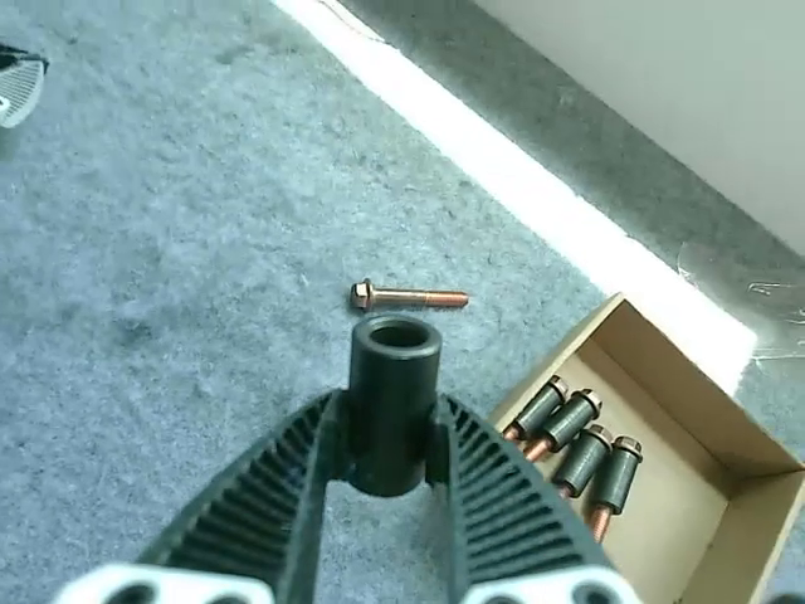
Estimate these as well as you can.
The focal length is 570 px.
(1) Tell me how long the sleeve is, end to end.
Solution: 1.6 inches
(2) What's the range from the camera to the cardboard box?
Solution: 14.2 inches
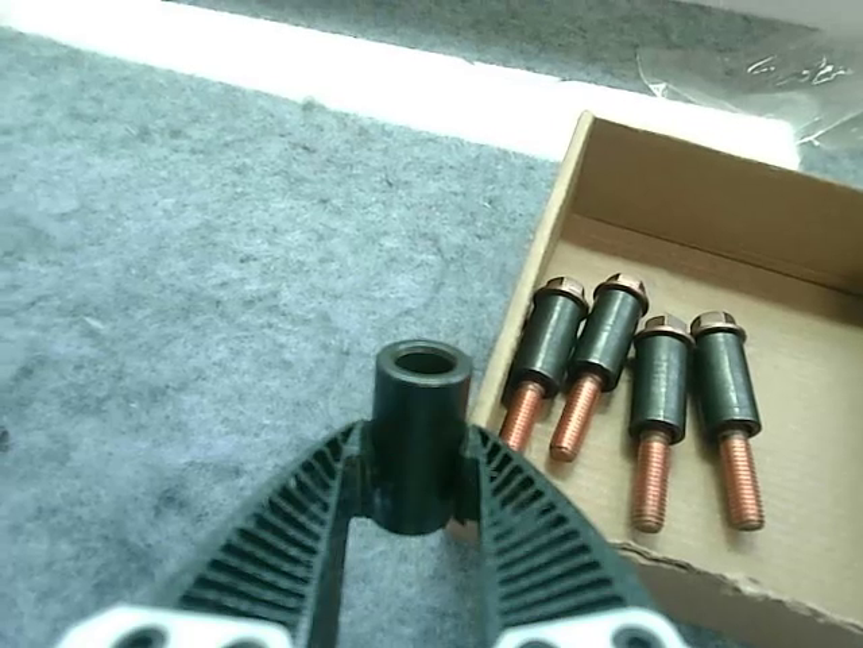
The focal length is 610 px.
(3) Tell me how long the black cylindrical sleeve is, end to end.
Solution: 1.6 inches
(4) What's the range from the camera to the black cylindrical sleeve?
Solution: 4.4 inches
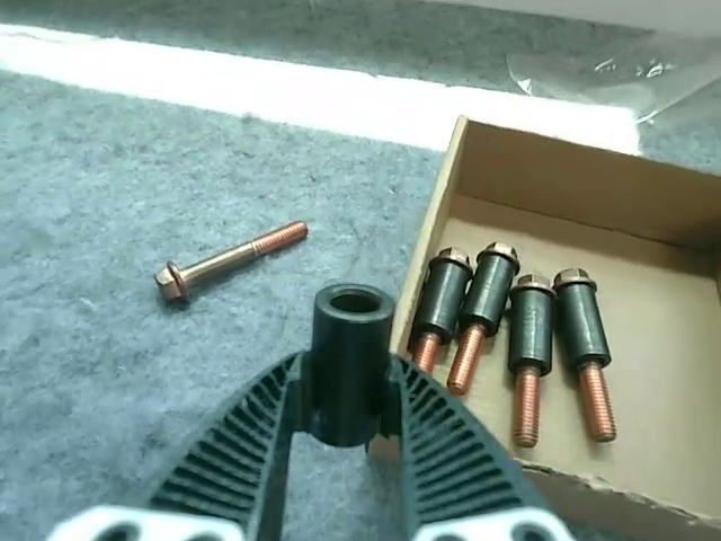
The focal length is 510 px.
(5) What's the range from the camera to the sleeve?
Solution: 4.5 inches
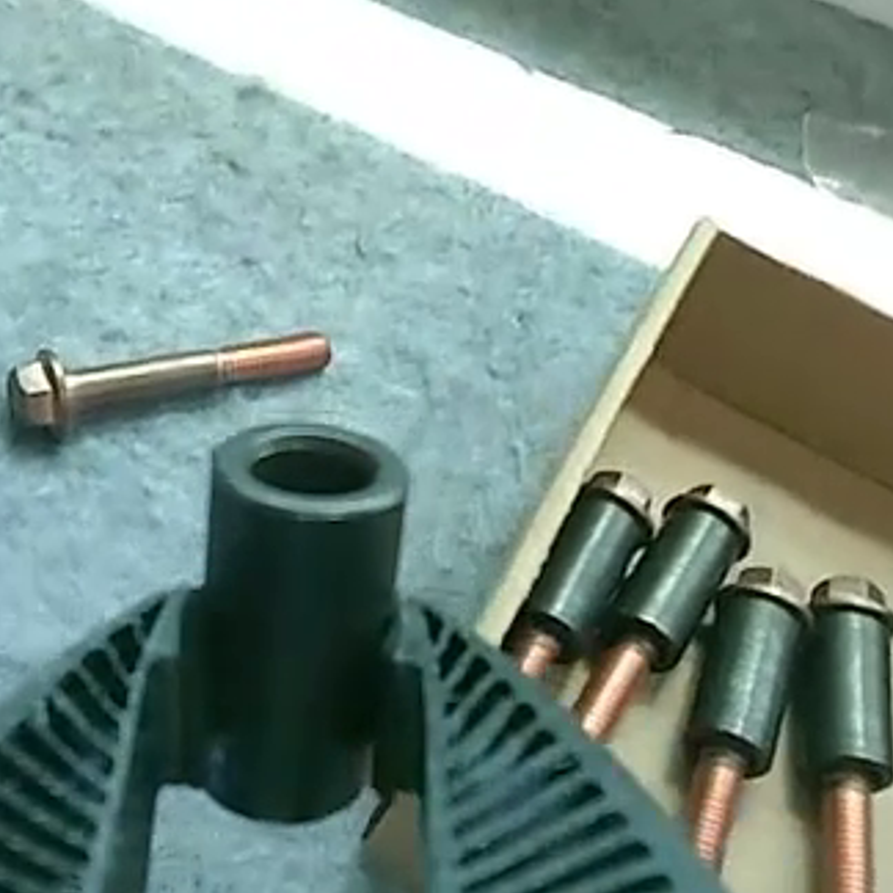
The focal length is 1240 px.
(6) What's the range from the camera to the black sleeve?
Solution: 4.6 inches
